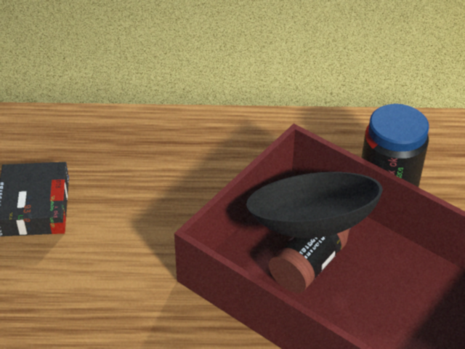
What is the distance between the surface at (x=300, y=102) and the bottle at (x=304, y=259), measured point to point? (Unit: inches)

50.0 inches

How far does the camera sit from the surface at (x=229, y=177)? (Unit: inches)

41.2 inches

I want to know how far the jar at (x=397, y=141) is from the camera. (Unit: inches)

37.0 inches

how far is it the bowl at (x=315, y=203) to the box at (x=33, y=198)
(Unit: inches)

11.8 inches

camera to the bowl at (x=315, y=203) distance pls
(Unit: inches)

37.6 inches

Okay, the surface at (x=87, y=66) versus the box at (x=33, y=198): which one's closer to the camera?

the box at (x=33, y=198)

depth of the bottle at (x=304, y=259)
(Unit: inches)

35.6 inches

